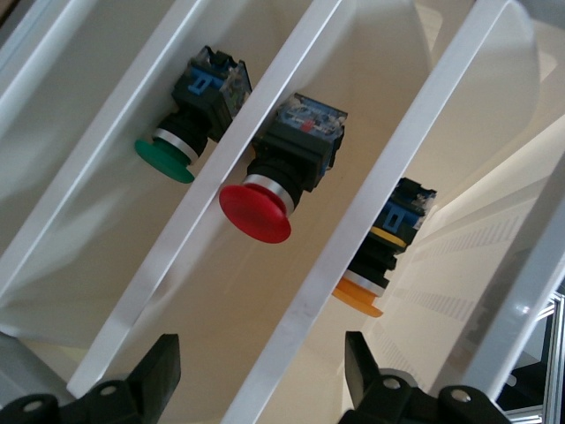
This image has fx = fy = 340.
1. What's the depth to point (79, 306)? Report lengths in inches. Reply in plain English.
It's about 8.0 inches away.
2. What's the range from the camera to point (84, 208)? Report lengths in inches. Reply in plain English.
Maybe 7.2 inches.
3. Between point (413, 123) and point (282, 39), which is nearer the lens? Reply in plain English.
Point (413, 123) is closest.
